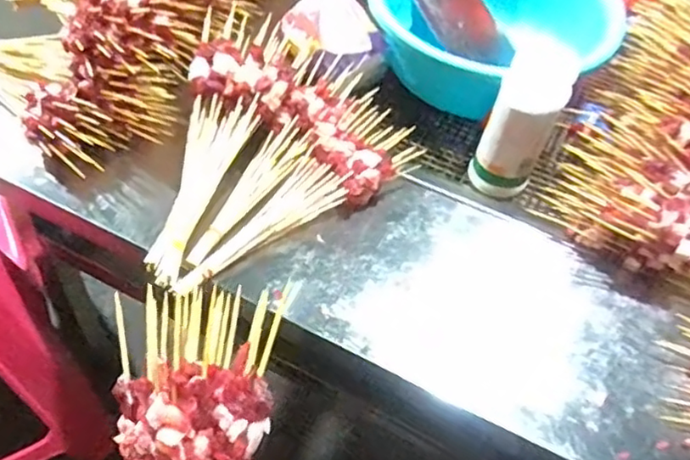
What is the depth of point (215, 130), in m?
0.622
